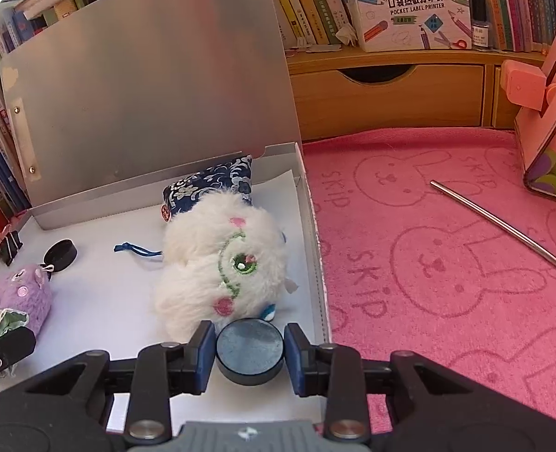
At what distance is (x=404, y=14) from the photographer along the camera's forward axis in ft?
0.853

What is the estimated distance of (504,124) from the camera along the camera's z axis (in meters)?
0.300

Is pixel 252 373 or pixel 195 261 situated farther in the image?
pixel 195 261

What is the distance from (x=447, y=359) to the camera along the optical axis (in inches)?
6.06

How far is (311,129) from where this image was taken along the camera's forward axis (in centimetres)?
32.8

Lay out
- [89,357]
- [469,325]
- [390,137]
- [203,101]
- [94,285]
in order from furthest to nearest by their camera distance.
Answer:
1. [390,137]
2. [203,101]
3. [94,285]
4. [469,325]
5. [89,357]

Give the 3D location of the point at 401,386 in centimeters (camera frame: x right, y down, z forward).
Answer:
(3.1, 3.9, 7.5)

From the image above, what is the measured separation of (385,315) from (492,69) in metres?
0.277

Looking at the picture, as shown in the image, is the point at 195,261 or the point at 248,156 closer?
the point at 195,261

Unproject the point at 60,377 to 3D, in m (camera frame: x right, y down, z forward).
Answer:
(-0.055, 0.038, 0.068)

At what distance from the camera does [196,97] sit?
285 millimetres

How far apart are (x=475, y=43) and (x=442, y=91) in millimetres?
66

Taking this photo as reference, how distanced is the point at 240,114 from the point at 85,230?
0.614 feet

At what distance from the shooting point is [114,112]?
292 millimetres

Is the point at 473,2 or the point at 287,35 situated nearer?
the point at 473,2

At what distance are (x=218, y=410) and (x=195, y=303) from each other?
0.056 metres

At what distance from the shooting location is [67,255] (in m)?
0.264

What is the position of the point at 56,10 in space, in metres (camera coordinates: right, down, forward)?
(-0.227, -0.236, 0.257)

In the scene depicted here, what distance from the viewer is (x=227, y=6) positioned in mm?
249

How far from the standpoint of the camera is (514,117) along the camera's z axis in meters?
0.291

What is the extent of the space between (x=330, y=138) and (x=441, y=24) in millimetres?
166

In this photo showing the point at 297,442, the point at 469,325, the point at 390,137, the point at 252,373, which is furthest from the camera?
the point at 390,137

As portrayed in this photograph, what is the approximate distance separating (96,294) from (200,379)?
18.3 cm
